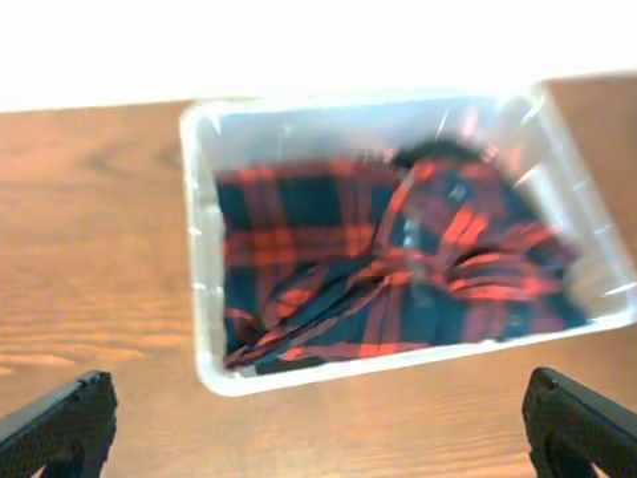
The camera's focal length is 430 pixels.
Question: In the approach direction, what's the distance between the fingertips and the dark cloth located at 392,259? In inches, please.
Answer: About 9.6 inches.

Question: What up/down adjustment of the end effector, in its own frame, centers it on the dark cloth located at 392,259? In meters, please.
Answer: It's 0.100 meters down in the gripper's frame.

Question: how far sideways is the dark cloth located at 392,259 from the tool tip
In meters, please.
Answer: Probably 0.067 meters right.

